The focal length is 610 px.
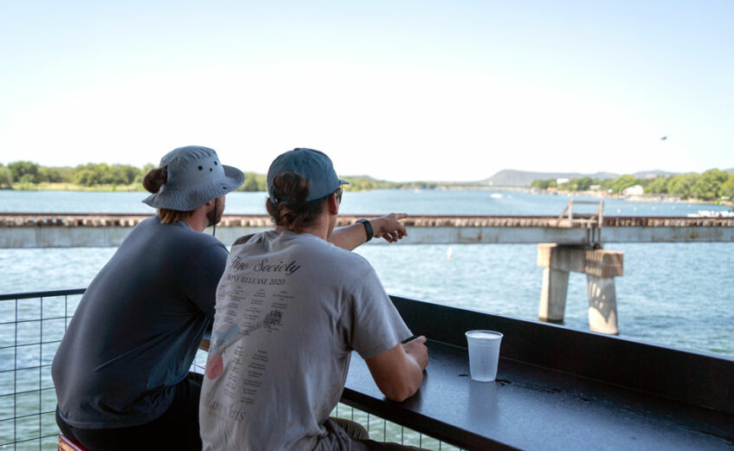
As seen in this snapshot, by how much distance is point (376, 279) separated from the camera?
4.83ft

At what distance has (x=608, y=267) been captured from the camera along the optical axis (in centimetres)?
2109

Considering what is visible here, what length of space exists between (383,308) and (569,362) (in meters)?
0.90

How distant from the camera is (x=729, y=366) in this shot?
1.71 metres

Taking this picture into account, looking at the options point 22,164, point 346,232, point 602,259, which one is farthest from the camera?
point 22,164

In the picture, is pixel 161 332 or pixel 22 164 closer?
pixel 161 332

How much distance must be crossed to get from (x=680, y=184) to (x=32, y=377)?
79490 mm

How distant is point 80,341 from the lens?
1.88 m

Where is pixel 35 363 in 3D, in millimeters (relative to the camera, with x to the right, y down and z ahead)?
(-6627, 2747, 12117)

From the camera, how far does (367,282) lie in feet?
4.77

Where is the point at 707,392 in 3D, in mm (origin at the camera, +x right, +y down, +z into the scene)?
(983, 482, 1751)

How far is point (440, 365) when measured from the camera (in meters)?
2.12

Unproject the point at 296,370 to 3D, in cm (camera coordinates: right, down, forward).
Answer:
(-16, 33, 140)

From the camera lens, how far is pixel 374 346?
4.84ft

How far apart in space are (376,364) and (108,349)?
869mm

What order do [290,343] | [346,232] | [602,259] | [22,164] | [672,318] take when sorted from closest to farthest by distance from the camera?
[290,343] → [346,232] → [602,259] → [672,318] → [22,164]

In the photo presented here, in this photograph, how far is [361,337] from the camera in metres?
1.46

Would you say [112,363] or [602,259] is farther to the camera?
[602,259]

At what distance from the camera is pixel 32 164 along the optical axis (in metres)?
77.5

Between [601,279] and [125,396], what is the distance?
22.4 m

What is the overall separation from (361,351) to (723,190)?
258 feet

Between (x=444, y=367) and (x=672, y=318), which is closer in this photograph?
(x=444, y=367)

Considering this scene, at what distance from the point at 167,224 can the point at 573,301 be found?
39641 mm
